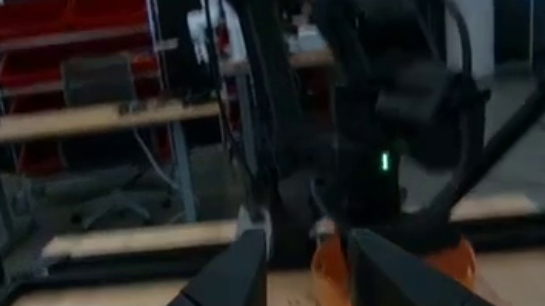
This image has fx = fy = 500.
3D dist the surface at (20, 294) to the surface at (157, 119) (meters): 2.108
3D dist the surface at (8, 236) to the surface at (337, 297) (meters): 3.041
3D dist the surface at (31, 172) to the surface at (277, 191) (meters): 3.318
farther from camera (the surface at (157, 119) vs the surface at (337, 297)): surface at (157, 119)
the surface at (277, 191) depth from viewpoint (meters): 0.606
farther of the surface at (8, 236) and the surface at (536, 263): surface at (8, 236)
